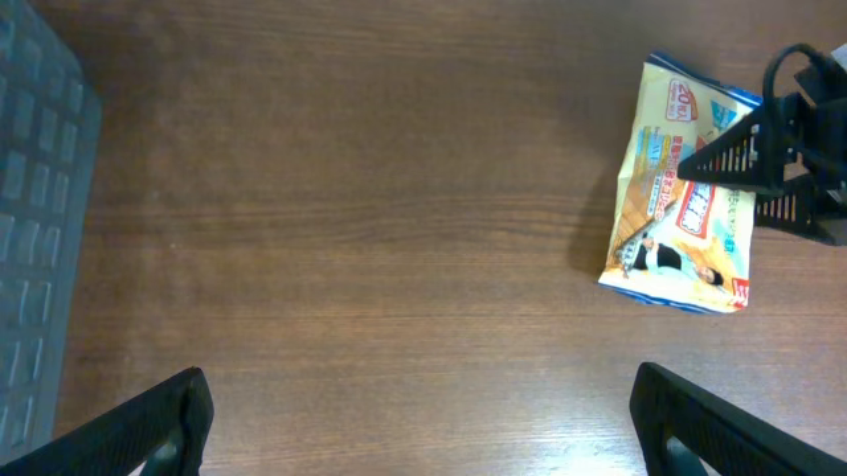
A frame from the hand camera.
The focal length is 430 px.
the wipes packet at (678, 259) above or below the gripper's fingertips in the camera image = Above.
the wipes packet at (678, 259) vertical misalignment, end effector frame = Down by 97 millimetres.
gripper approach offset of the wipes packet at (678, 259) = 237 millimetres.
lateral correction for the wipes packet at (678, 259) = Right.
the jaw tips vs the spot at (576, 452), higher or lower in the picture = Higher.
